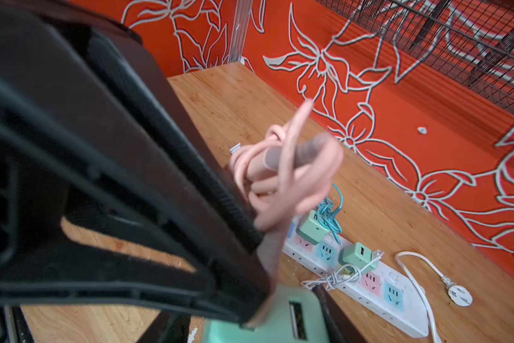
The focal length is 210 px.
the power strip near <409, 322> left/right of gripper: Right.
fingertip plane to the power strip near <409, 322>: 0.137 m.
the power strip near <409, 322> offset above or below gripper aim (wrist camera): 0.259 m down.
